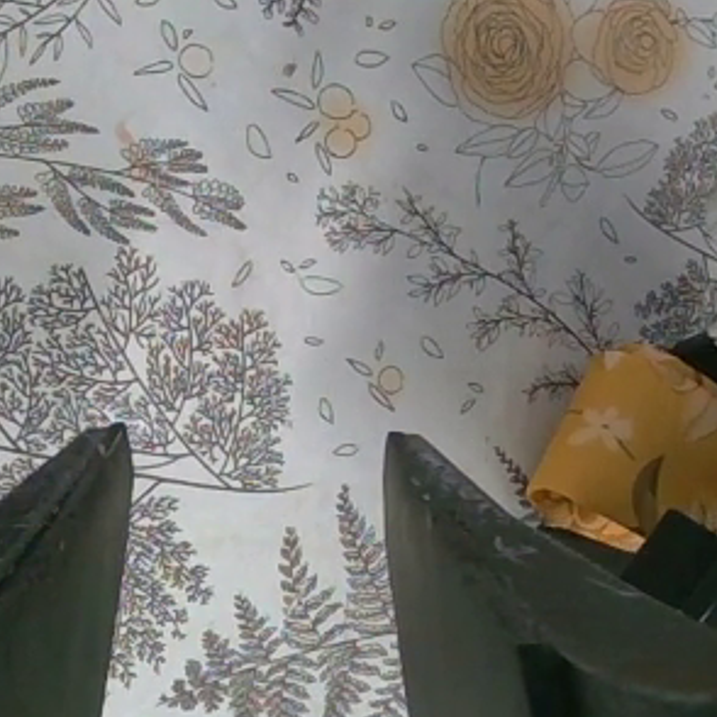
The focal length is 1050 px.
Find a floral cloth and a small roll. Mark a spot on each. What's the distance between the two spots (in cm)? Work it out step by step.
Floral cloth: at (210, 103), depth ≈ 24.8 cm
Small roll: at (657, 449), depth ≈ 25.5 cm
Difference across the image ≈ 13.6 cm
Depth difference = 25.5 - 24.8 = 0.7 cm
Straight-line distance = √(difference across the image² + depth difference²) = √(13.6² + 0.7²) = 13.6 cm
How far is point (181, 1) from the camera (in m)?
0.243
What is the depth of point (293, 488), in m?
0.268
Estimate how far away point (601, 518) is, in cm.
25.7
